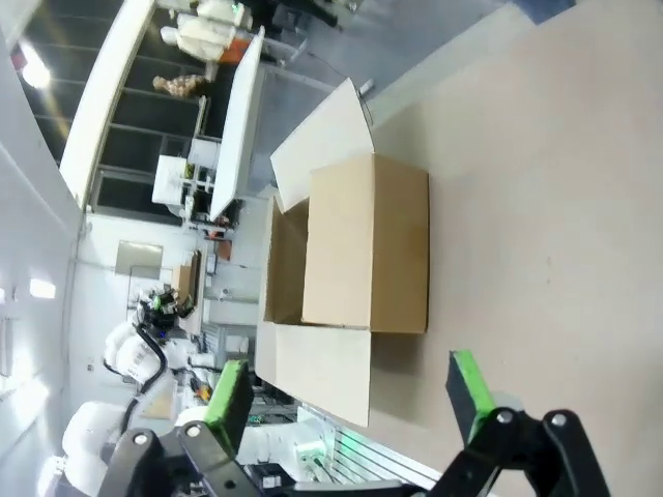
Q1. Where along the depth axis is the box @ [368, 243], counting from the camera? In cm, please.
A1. about 48.6 cm

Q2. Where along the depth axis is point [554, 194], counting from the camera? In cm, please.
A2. about 36.0 cm

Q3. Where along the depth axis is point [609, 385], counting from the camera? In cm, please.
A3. about 27.4 cm

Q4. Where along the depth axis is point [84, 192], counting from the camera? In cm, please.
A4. about 493.5 cm

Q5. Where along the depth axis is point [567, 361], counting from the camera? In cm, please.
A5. about 32.2 cm

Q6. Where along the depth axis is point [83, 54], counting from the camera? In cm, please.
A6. about 453.8 cm

